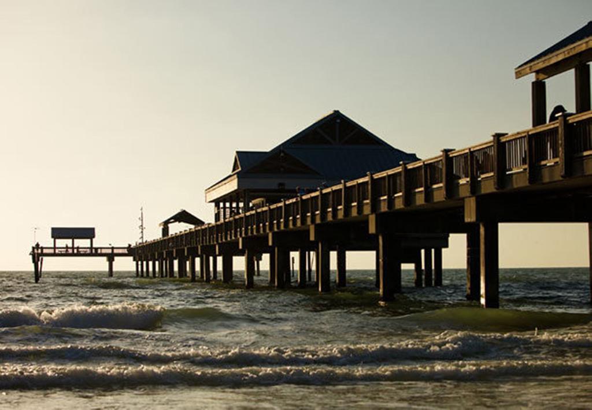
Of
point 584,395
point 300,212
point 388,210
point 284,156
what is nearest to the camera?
point 584,395

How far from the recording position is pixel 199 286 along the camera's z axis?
7275 cm

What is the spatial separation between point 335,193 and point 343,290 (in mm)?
15982

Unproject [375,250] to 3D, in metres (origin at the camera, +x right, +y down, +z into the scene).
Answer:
(4.90, 2.80, 62.81)

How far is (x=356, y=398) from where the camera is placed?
14.3 meters

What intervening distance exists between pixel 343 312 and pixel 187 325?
6.04 meters

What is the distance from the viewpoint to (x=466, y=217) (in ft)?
92.1

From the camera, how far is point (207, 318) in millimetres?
28797

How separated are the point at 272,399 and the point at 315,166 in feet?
195

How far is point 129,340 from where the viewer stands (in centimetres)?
2173

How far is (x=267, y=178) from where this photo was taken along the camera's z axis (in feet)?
241

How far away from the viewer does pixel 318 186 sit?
72.8 m

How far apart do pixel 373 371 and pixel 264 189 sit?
56850 mm

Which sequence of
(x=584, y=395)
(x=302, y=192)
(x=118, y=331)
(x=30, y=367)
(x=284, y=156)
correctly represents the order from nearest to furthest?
1. (x=584, y=395)
2. (x=30, y=367)
3. (x=118, y=331)
4. (x=302, y=192)
5. (x=284, y=156)

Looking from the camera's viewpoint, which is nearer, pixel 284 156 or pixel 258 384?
pixel 258 384

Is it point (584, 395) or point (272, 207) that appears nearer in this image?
point (584, 395)

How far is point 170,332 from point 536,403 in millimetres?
13284

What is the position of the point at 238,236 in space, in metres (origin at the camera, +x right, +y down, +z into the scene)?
(-3.58, 1.96, 63.28)

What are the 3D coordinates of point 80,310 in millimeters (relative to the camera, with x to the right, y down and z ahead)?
(-5936, 2908, 28062)

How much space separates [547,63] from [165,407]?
17.8 m

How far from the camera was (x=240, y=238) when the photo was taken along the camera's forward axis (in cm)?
6234

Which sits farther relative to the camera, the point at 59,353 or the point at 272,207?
the point at 272,207

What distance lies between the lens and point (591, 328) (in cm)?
2338
